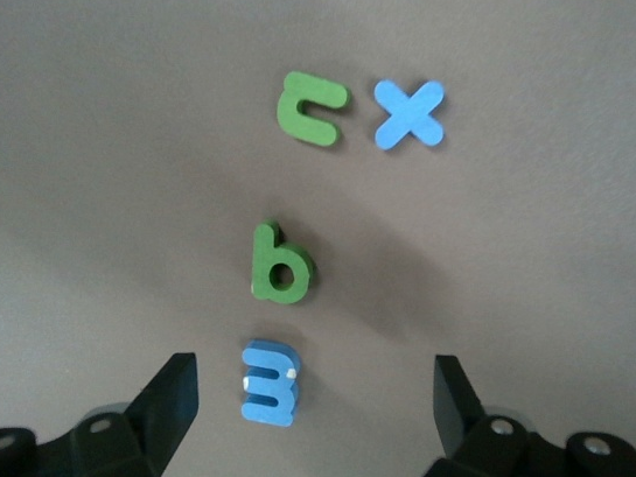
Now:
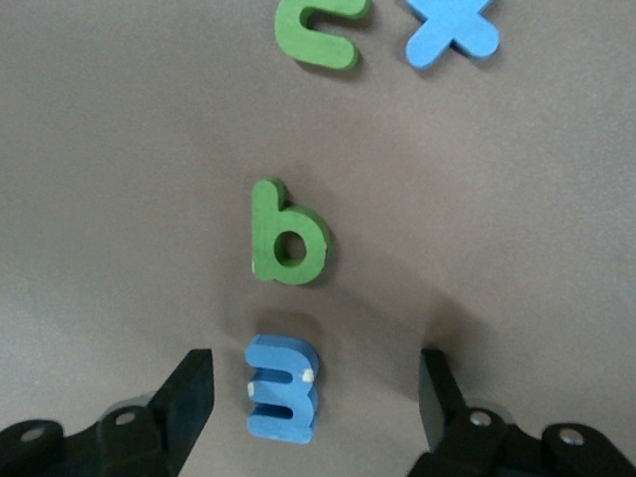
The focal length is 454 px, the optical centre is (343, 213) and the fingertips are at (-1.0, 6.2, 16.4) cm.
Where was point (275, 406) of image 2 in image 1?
[264, 396]
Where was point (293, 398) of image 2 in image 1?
[279, 390]
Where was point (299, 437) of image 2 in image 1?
[282, 421]
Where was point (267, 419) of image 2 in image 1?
[257, 406]
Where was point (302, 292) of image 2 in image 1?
[290, 308]
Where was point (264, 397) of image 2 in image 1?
[255, 389]
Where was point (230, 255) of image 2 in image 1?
[234, 279]
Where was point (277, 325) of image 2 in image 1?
[269, 333]
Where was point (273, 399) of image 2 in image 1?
[263, 391]
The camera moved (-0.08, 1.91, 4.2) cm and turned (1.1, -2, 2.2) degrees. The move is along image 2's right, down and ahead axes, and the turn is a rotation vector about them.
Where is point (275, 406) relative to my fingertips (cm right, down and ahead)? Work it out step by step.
Same point in image 1: (264, 396)
Lens distortion: small
Without the rotation = (264, 396) rotated by (-1.1, 2, -2.2) degrees = (287, 408)
Parallax in x = 287 − 275 = 12 px
Pixels from centre = 287 − 343 = -56 px
Depth = (focal length × move right − pixels from centre × move ahead) ÷ parallax = (454 × (-0.08) − (-56) × 4.2) ÷ 12 = (-36.32 − (-235.2)) ÷ 12 = 198.88 ÷ 12 = 16.6 cm
Right of the camera = (x − centre x) × depth ÷ focal length = (275 − 343) × 16.6 ÷ 454 = -2.5 cm
Down from the camera = (y − centre y) × depth ÷ focal length = (406 − 213) × 16.6 ÷ 454 = 7.1 cm
Offset = (right, down, depth) − fingertips = (-2.5, 7.1, 16.6) − (-1.0, 6.2, 16.4) = (-1.5, 0.9, 0.2) cm
Between the fingers? yes
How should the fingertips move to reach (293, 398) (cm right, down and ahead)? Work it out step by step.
Same point in image 1: (279, 390)
Lens distortion: small
Without the rotation = (279, 390) rotated by (-1.1, 2, -2.2) degrees = (302, 401)
Parallax in x = 302 − 293 = 9 px, too small to triangulate
Estimated depth ≈ 15.3 cm
Right of the camera = (x − centre x) × depth ÷ focal length = (293 − 343) × 15.3 ÷ 454 = -1.7 cm
Down from the camera = (y − centre y) × depth ÷ focal length = (398 − 213) × 15.3 ÷ 454 = 6.2 cm
Offset = (right, down, depth) − fingertips = (-1.7, 6.2, 15.3) − (-1.0, 6.2, 16.4) = (-0.7, 0.0, -1.1) cm
Between the fingers? yes
